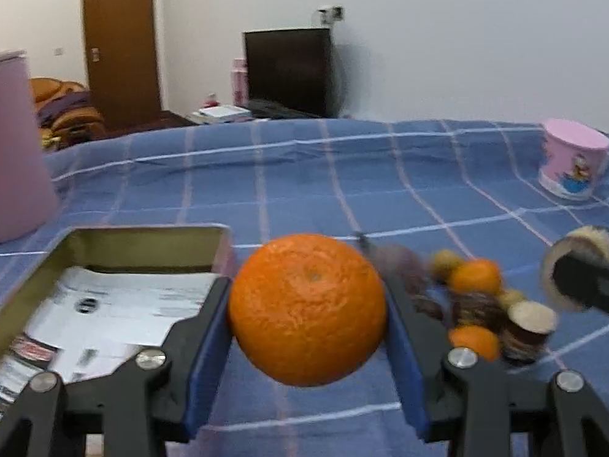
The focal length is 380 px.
Do you know how wide the large orange at (308, 300) is? In centimeters, please.
=> approximately 4.3 cm
What's the as-the-crow-flies distance from the pink cartoon cup at (578, 151) to the large orange at (308, 300)? In centimeters, please.
=> approximately 45.3 cm
Work out how far the pink cartoon cup is from the camera's viewpoint. In centimeters, please.
=> approximately 38.0 cm
What is the depth value of the large orange at (308, 300)? In centimeters, please.
=> approximately 9.3 cm
